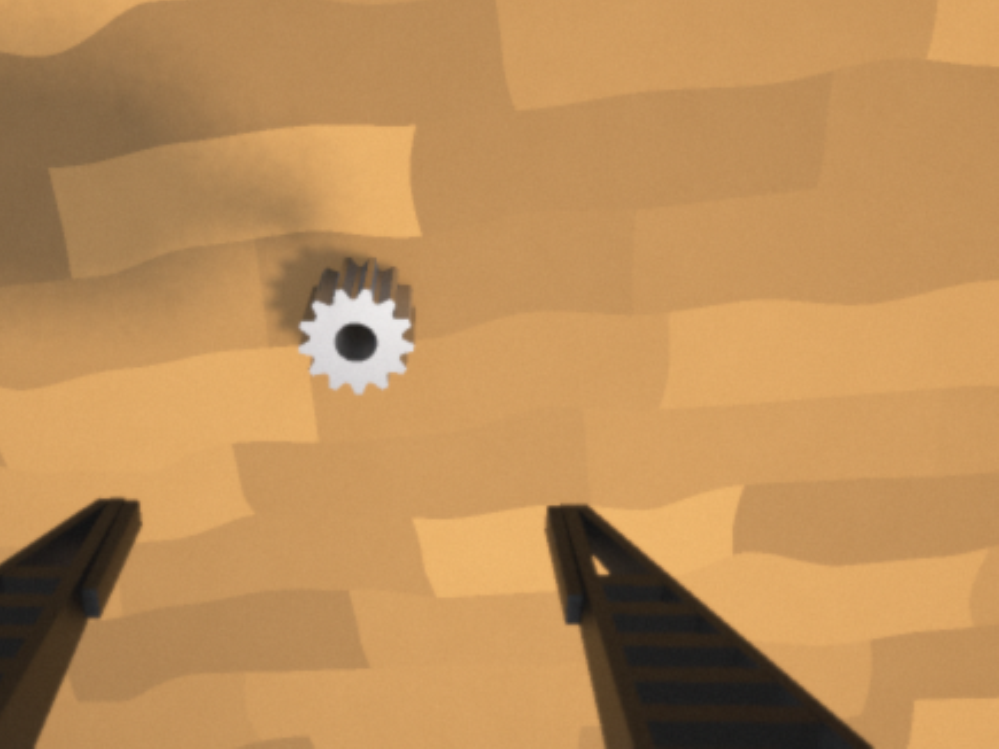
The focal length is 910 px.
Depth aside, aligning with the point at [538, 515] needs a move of 4.1 centimetres right and 6.5 centimetres down.
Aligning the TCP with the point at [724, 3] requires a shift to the right.
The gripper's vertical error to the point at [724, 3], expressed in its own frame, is 5.9 centimetres up.
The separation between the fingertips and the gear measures 8.2 centimetres.
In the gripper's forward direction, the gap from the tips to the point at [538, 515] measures 9.1 centimetres.
